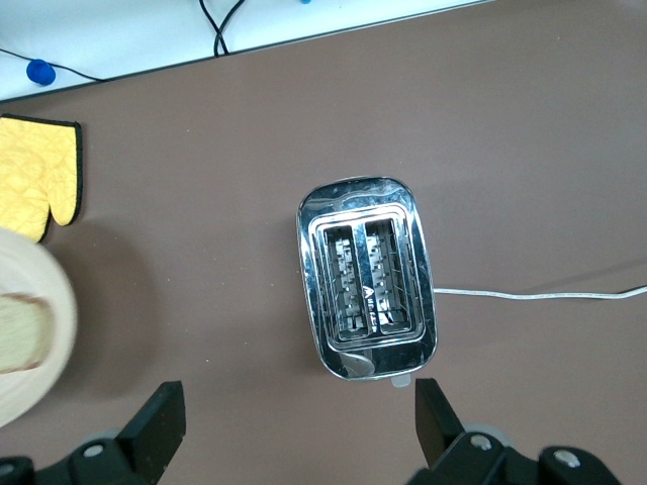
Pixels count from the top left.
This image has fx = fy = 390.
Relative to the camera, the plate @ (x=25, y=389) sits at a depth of 0.626 m.
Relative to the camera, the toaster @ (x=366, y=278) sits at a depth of 0.481 m.
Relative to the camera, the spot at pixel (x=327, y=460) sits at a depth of 0.658 m.
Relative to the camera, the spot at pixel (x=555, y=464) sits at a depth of 0.093 m.
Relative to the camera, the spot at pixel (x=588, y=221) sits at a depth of 0.644 m.
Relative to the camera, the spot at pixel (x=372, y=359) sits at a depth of 0.479 m.
